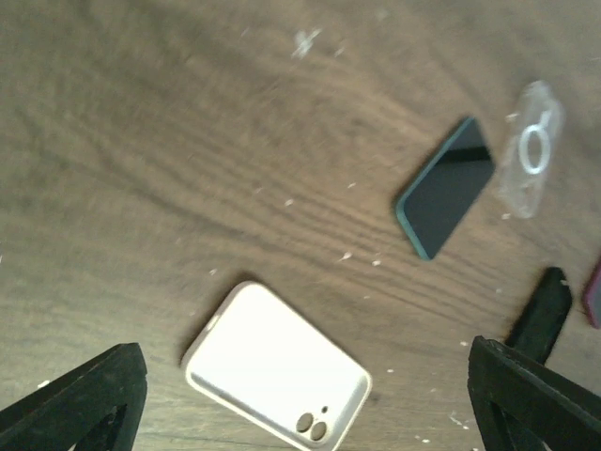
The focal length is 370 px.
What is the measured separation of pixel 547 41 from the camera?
1.458 feet

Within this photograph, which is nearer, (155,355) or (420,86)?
(155,355)

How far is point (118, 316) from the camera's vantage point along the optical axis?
214mm

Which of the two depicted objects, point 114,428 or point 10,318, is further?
point 10,318

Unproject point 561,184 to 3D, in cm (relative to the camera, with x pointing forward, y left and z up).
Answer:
(48.1, -33.9, 5.8)

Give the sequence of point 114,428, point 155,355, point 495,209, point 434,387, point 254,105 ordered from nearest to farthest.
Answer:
point 114,428, point 155,355, point 254,105, point 434,387, point 495,209

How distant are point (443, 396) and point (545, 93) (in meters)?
0.371

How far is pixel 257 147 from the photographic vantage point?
0.834 ft

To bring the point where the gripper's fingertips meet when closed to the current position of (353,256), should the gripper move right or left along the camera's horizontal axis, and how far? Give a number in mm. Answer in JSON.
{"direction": "right", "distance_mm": 40}

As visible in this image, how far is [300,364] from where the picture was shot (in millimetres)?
279

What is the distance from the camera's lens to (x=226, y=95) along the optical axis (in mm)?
241

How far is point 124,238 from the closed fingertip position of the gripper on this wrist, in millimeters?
161

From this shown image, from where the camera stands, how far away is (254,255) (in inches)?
10.13

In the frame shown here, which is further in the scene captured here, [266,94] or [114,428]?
[266,94]

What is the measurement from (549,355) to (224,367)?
0.428 m

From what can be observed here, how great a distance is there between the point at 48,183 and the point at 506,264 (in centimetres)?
44.1

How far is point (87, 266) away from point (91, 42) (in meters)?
0.123

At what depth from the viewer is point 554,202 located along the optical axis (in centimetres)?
47.4

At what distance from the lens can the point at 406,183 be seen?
0.331 m

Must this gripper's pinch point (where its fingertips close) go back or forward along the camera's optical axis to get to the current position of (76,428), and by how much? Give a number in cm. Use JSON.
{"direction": "back", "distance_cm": 2.7}

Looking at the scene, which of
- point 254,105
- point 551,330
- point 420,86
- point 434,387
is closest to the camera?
point 254,105

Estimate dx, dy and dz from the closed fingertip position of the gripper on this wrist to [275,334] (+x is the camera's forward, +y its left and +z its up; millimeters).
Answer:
(171, 21, -42)

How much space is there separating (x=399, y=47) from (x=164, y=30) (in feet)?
0.651

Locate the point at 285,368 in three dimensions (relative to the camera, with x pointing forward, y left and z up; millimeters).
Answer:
(273, 14, -104)

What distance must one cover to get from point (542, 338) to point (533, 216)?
6.09 inches

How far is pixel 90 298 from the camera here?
20.6cm

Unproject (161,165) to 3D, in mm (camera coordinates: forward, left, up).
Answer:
(222, 86, 38)
